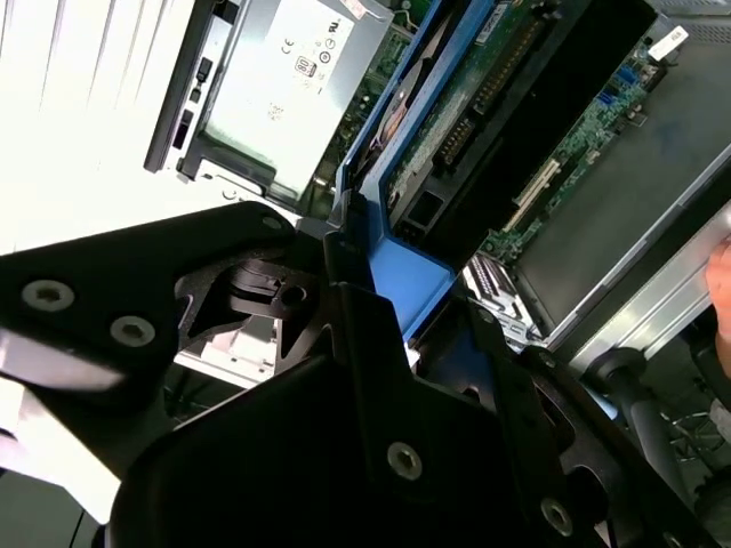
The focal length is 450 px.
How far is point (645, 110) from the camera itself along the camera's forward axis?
0.415 m

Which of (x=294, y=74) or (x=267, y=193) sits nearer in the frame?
(x=294, y=74)

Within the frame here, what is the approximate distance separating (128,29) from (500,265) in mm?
430

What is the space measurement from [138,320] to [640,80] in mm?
483

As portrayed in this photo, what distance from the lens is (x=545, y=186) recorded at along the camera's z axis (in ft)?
1.486

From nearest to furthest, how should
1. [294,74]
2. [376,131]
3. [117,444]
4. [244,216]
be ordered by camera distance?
[117,444] → [244,216] → [376,131] → [294,74]

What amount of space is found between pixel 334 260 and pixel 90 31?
0.432 metres

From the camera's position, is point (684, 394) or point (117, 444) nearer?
point (117, 444)

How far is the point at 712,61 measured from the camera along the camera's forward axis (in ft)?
1.215

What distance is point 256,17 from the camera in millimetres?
259

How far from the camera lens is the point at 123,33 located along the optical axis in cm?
40.1

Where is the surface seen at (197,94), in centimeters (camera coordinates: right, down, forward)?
(-10.1, -10.7, 27.0)

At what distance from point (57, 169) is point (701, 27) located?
60.0 cm

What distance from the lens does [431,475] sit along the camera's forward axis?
0.066 m

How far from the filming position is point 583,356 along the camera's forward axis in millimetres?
601

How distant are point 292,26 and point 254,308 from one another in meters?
0.218

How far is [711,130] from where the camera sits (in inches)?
13.30

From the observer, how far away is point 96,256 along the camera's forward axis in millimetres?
76

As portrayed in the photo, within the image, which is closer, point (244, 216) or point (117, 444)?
point (117, 444)

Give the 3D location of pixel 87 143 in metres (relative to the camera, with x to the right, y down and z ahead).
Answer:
(-0.279, -0.130, 0.451)

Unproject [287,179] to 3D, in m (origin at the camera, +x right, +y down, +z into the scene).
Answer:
(-0.053, -0.063, 0.311)

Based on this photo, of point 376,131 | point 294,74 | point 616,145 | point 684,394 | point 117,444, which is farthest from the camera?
point 684,394
